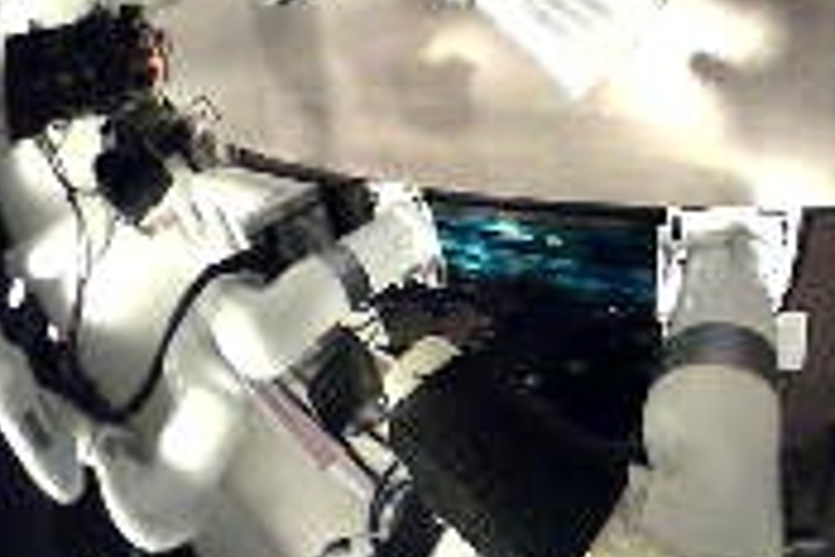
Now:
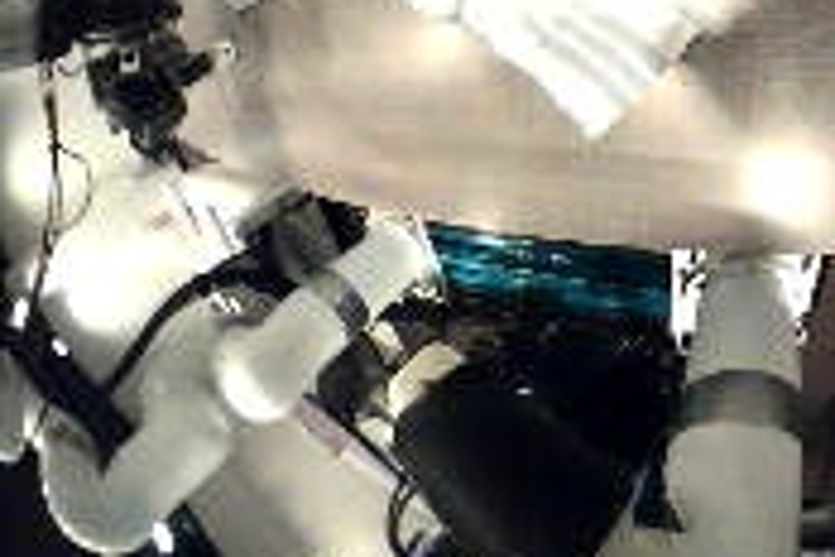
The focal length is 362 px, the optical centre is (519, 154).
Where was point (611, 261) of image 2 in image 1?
[603, 243]
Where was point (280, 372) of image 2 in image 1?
[281, 331]
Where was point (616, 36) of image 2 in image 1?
[595, 11]
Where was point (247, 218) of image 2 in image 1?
[254, 218]
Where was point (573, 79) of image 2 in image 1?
[561, 49]
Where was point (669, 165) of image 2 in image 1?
[643, 124]
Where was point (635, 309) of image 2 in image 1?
[625, 293]
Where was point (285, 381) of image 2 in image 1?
[284, 340]
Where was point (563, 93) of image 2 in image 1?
[553, 62]
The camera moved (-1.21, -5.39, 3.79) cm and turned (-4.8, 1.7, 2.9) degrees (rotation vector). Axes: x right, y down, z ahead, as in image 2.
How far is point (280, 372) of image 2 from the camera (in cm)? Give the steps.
In image 1: (281, 331)
Lens distortion: too large to triangulate
Depth by eye: about 30.9 cm
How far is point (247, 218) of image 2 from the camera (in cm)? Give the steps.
In image 1: (254, 218)
Lens distortion: too large to triangulate
Depth by eye: about 141.1 cm
